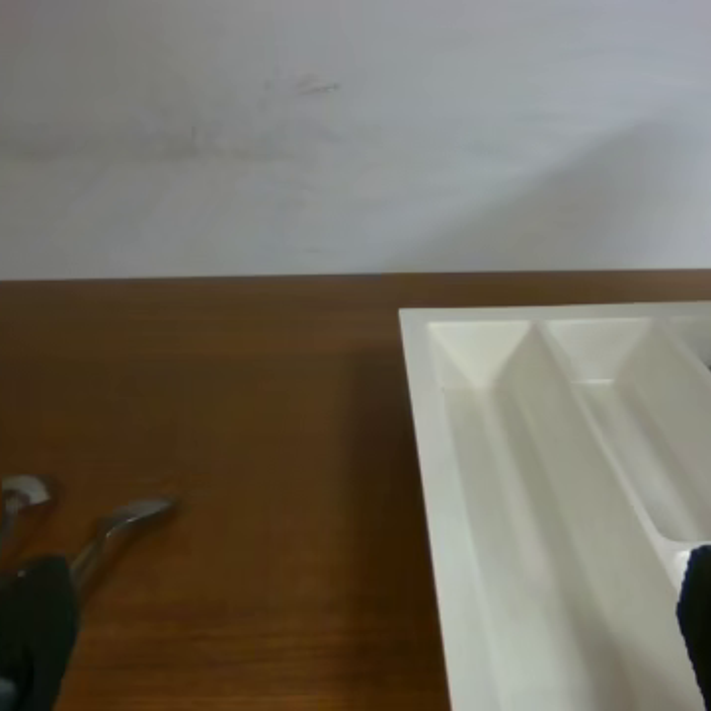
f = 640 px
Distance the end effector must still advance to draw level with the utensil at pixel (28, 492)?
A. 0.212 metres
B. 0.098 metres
A

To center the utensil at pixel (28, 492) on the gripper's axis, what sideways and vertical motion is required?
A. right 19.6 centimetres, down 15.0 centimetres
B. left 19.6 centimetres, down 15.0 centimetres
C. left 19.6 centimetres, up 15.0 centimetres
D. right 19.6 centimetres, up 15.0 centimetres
B

